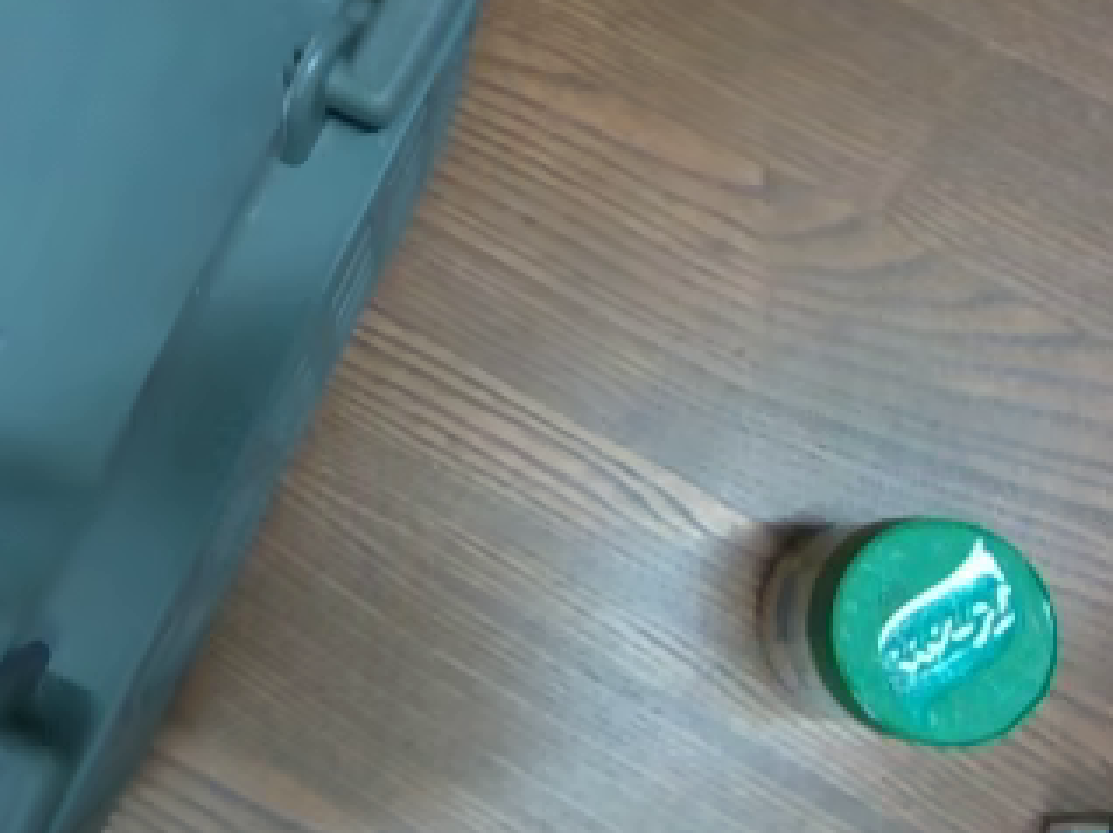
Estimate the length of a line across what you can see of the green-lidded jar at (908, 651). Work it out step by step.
Physical size: about 6.2 cm
Edges: (908, 519), (908, 740)
Apparent size = 740 - 519 = 221 px
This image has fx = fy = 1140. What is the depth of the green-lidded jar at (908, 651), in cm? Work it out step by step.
Distance = focal length * physical size / apparent size = 1140 * 6.2 / 221 = 32.0 cm
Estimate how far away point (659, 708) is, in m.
0.404
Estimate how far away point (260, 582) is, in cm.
41.5
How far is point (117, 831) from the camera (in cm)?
40.2
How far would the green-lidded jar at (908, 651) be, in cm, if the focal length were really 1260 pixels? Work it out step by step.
Distance = focal length * physical size / apparent size = 1260 * 6.2 / 221 = 35.3 cm
